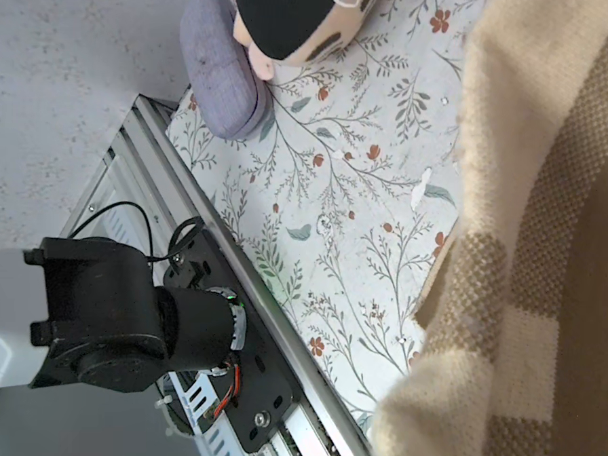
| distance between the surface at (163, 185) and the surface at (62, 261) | 24cm |
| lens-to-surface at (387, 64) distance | 37cm |
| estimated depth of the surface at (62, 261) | 31cm |
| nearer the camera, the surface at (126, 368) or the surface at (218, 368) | The surface at (126, 368) |
